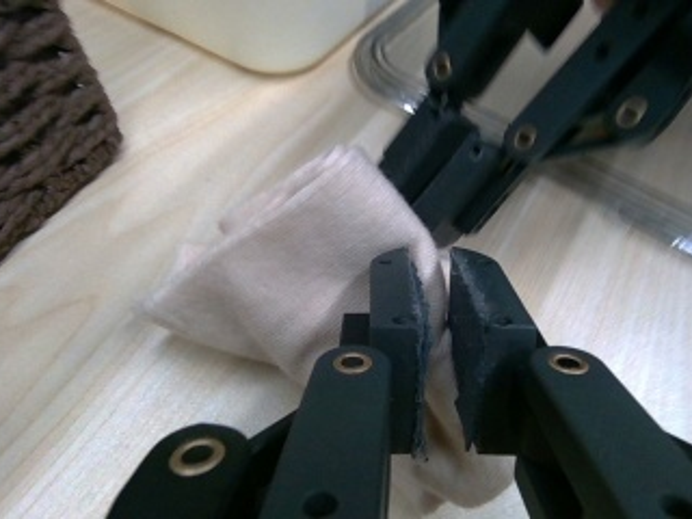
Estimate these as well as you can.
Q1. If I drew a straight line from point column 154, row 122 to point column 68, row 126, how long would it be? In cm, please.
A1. about 3.7 cm

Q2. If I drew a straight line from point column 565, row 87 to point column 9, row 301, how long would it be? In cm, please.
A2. about 15.9 cm

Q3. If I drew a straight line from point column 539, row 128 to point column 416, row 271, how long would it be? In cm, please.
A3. about 4.9 cm

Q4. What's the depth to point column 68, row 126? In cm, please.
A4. about 14.8 cm

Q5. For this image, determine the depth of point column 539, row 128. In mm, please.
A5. about 107 mm

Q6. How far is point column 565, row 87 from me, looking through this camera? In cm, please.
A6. about 10.4 cm

